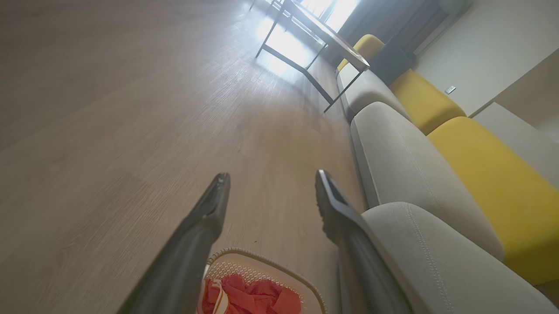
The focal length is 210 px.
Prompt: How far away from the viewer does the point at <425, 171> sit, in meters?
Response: Around 0.950 m.

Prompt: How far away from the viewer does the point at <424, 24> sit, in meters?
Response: Around 3.241 m.

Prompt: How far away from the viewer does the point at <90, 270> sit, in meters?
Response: Around 0.396 m.

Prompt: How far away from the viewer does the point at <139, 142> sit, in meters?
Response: Around 0.650 m.

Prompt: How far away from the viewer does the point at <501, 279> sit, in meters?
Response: Around 0.533 m.

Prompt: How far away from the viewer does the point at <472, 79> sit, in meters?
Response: Around 2.079 m.

